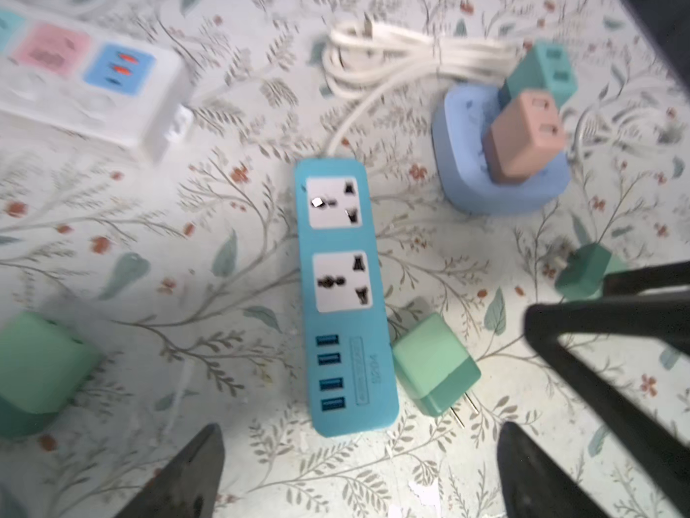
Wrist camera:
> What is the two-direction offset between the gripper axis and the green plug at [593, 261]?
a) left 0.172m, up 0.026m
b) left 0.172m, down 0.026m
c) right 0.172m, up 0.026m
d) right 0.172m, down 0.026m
d
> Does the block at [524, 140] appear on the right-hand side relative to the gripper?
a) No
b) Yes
b
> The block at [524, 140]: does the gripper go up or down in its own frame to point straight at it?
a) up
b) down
a
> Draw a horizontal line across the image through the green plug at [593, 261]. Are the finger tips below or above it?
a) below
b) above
a
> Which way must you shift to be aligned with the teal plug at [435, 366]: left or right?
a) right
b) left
a
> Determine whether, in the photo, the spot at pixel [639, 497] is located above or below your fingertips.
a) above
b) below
b
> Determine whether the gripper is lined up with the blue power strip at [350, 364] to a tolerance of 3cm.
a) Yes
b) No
b
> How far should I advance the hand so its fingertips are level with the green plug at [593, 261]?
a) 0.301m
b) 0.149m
b
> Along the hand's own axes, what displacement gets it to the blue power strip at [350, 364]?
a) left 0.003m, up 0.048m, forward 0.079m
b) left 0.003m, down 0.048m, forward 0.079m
b
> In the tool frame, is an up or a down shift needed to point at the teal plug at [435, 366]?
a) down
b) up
a
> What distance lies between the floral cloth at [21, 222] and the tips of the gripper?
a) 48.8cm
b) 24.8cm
b
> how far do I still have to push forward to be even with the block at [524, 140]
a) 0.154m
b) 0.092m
a
